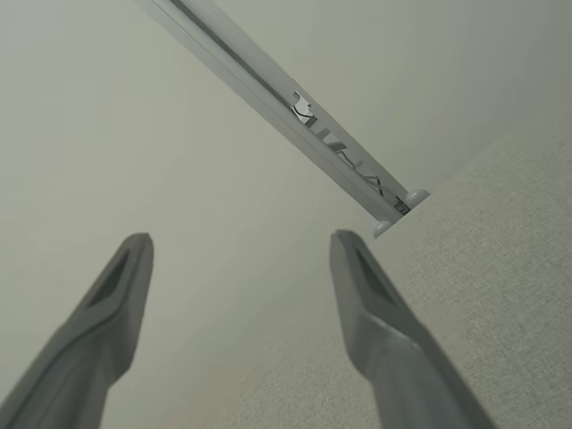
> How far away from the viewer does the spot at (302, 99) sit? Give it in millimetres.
695 millimetres, roughly.
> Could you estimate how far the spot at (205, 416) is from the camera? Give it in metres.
Depth: 0.469 metres.
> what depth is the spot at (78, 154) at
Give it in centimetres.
Maybe 71.6 centimetres.
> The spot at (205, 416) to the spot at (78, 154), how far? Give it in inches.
They're about 19.1 inches apart.
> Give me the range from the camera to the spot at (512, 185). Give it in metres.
Close to 0.363 metres.
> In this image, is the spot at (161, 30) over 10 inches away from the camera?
Yes
